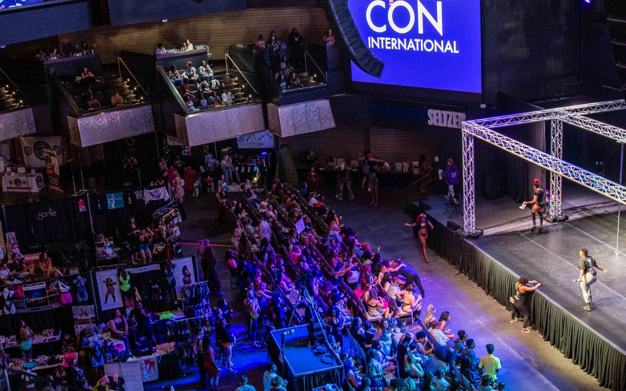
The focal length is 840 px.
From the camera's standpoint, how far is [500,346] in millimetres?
15284

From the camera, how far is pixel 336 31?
1718cm

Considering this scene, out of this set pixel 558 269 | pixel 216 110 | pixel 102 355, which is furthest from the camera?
pixel 216 110

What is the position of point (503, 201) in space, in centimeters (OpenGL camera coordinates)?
(479, -15, -2109)

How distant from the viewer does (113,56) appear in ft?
89.9

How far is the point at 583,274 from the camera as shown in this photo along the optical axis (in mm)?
14777

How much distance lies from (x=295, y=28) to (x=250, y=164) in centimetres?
455

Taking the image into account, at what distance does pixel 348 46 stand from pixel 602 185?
5779mm

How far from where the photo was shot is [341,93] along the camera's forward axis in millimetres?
24726

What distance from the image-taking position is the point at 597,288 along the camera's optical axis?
15659mm

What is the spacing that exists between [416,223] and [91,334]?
8393mm

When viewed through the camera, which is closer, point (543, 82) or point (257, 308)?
point (257, 308)

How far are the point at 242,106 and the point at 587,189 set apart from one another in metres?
9.75

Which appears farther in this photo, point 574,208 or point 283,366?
point 574,208

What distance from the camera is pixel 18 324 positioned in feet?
48.3

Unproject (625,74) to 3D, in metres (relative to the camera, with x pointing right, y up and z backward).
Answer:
(4.02, 1.56, -10.80)

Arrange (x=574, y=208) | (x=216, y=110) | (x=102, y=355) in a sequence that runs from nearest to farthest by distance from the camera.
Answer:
(x=102, y=355)
(x=574, y=208)
(x=216, y=110)

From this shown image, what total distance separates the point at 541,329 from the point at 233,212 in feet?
26.8

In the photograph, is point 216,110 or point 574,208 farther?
point 216,110

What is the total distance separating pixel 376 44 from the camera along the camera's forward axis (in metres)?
23.6

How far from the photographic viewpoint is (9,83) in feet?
81.5

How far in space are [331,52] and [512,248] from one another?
921 centimetres

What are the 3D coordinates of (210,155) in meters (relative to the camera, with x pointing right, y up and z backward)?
(-3.06, 1.21, -25.16)
